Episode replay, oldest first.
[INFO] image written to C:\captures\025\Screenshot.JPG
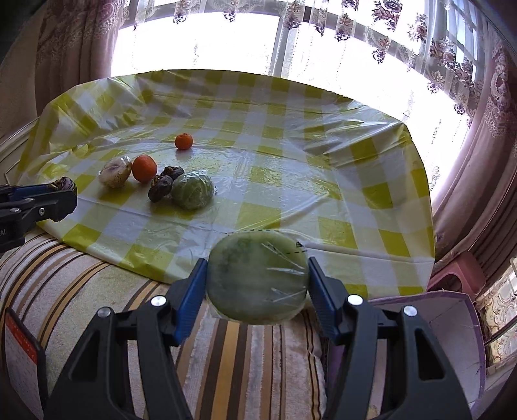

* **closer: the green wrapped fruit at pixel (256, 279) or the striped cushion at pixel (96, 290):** The green wrapped fruit
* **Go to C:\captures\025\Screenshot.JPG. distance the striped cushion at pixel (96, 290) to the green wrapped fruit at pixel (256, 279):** 15 cm
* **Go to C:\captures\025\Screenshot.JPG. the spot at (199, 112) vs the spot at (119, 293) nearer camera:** The spot at (119, 293)
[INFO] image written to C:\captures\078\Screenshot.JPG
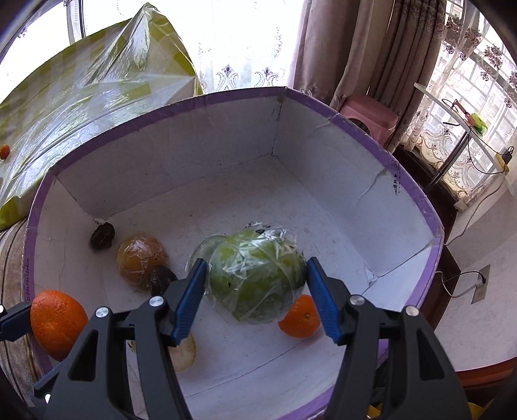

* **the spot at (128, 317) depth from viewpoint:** 6 cm
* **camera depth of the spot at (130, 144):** 17 cm
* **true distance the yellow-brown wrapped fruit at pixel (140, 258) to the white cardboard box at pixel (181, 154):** 13 cm
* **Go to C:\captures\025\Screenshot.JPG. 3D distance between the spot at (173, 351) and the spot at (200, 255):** 11 cm
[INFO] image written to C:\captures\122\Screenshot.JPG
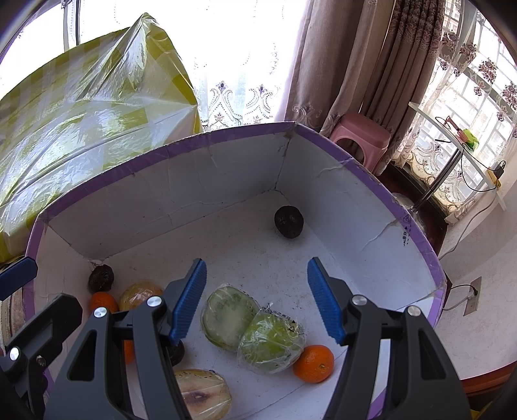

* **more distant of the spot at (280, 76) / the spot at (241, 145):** The spot at (280, 76)
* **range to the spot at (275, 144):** 22 cm
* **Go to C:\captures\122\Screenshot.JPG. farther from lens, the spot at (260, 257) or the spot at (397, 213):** The spot at (260, 257)
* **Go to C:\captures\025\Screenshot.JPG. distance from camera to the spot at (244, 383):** 11 cm
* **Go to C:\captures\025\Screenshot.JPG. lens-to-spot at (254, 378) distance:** 11 cm
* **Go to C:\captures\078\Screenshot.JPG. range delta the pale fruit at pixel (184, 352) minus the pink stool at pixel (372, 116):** -62 cm
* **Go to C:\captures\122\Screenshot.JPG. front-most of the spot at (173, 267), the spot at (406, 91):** The spot at (173, 267)
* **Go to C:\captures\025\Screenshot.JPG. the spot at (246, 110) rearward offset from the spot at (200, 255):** 34 cm
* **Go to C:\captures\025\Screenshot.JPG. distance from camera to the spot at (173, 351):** 11 cm
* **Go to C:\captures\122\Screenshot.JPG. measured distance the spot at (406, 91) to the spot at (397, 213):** 121 cm
